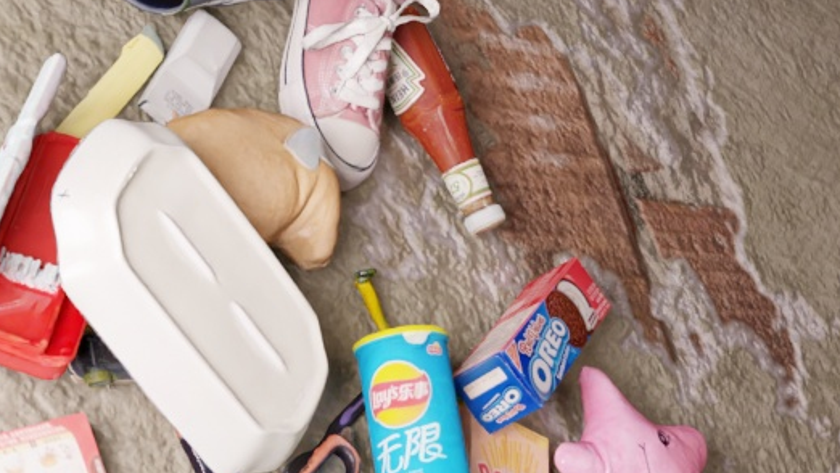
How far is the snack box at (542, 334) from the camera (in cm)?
119.7
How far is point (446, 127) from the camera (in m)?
1.244
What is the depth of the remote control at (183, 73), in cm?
115.1
